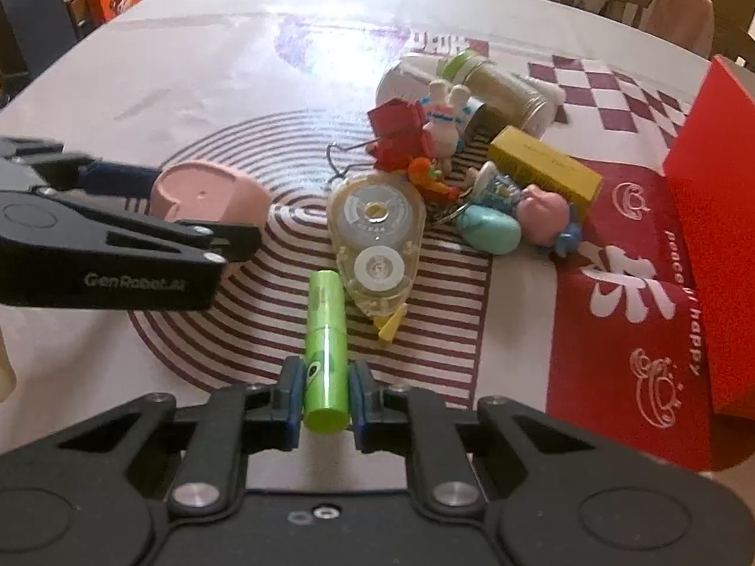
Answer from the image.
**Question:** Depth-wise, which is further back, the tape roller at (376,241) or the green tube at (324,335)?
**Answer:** The tape roller is more distant.

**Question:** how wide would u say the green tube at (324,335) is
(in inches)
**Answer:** About 0.5 inches across.

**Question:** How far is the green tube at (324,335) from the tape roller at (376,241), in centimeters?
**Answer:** 8.7 centimeters

